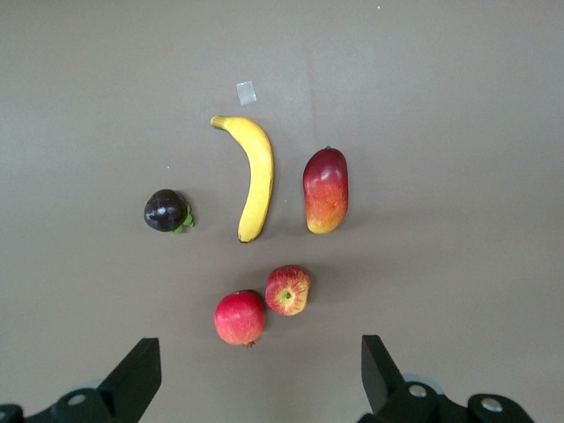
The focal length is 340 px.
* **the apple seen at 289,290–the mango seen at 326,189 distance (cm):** 15.2
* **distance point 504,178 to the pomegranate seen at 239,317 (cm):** 43.4
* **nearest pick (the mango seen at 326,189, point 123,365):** point 123,365
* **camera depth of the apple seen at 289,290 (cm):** 48.4
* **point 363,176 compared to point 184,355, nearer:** point 363,176
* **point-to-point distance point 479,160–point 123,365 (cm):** 51.7
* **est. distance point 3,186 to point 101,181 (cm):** 16.3
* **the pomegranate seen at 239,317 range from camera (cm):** 49.3
